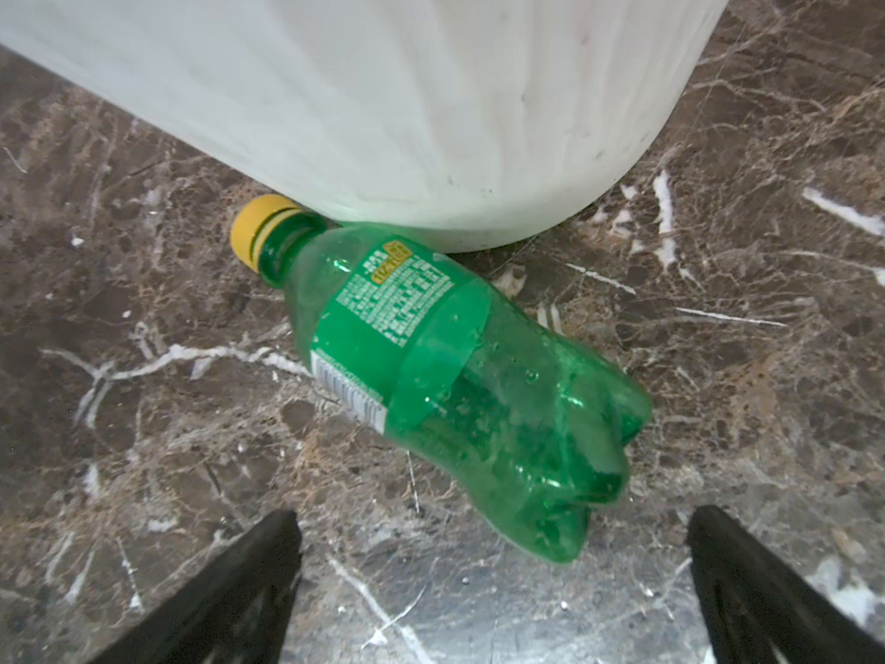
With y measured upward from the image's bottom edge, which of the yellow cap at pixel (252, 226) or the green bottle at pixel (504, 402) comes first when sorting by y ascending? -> the green bottle
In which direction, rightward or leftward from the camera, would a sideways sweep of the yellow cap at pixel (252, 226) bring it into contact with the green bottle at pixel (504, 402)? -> rightward
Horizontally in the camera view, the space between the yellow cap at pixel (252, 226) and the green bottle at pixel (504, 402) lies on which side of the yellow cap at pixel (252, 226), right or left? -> right
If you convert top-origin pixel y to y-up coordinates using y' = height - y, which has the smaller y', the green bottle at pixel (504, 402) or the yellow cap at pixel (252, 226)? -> the green bottle
